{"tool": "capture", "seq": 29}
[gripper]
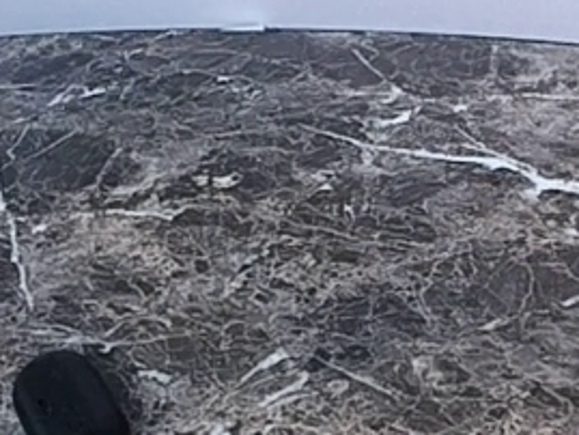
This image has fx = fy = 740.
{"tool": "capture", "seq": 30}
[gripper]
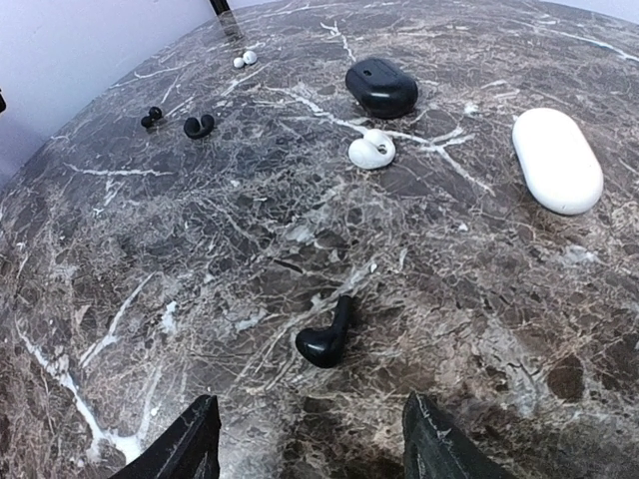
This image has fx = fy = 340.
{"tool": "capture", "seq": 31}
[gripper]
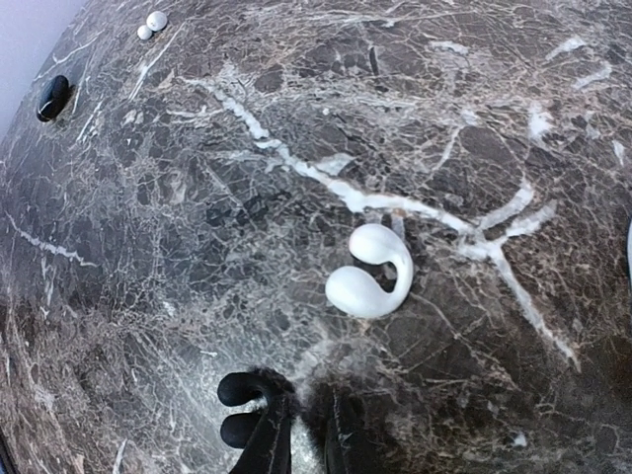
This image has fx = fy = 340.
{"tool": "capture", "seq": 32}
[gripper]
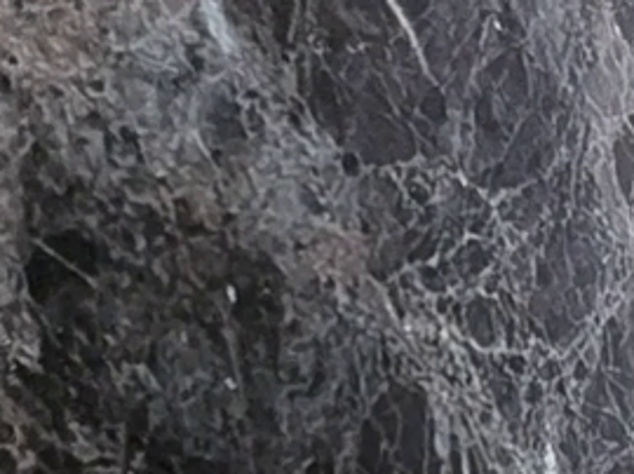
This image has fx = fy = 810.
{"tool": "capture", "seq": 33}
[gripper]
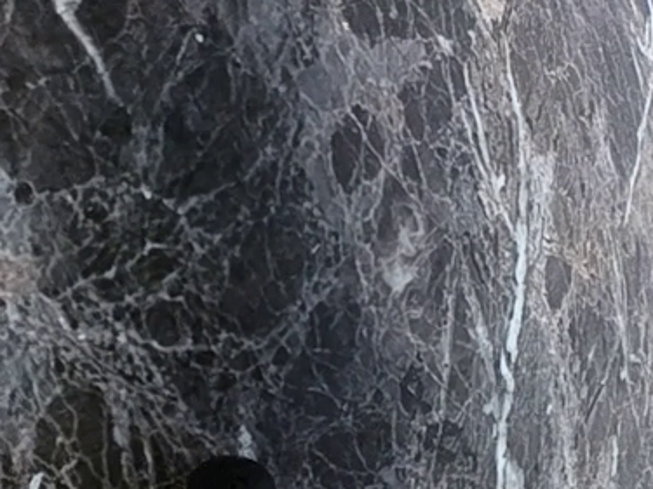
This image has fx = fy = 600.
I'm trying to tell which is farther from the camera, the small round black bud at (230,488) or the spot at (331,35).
The spot at (331,35), by depth.
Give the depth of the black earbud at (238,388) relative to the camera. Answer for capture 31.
Approximately 10.9 cm.
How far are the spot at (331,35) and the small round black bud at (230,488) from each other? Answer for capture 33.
9.5 cm or so.
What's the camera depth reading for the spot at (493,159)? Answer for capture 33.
Roughly 15.9 cm.
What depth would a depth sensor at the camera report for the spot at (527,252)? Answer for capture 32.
The camera is 13.5 cm from the spot at (527,252).
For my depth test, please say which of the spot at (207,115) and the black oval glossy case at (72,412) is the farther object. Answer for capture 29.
The spot at (207,115) is further.
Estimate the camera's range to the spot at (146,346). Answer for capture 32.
That's 9.8 cm.
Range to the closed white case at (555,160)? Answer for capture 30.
The closed white case at (555,160) sits about 12.1 cm away.
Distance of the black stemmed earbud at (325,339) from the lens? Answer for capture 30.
The camera is 11.6 cm from the black stemmed earbud at (325,339).
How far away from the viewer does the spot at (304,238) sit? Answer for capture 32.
11.2 cm, roughly.
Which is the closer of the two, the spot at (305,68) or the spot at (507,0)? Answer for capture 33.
The spot at (305,68) is nearer the lens.
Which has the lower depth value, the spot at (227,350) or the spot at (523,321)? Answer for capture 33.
That would be the spot at (227,350).
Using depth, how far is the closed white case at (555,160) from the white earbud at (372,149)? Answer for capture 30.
~9.3 cm
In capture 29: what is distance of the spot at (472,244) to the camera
The depth is 34.4 cm.
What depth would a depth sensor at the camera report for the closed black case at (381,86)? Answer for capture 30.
19.5 cm.
